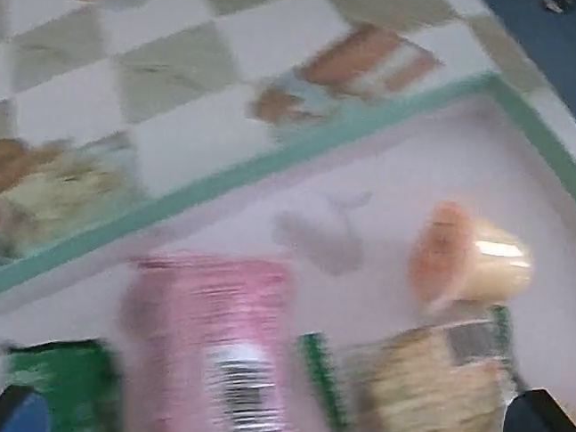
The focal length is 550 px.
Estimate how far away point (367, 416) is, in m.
0.19
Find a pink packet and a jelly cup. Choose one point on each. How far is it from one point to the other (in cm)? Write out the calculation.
Pink packet: at (218, 377), depth ≈ 17.0 cm
Jelly cup: at (475, 271), depth ≈ 18.4 cm
Offset in the image plane ≈ 9.5 cm
Depth offset = 18.4 − 17.0 = 1.4 cm
Distance = √(offset in the image plane² + depth offset²) = √(9.5² + 1.4²) = 9.6 cm
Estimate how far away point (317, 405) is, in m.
0.20
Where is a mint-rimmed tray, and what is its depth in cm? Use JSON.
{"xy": [351, 128], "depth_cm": 22.9}
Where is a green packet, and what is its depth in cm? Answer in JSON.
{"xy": [71, 430], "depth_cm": 17.9}
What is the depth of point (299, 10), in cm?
30.0
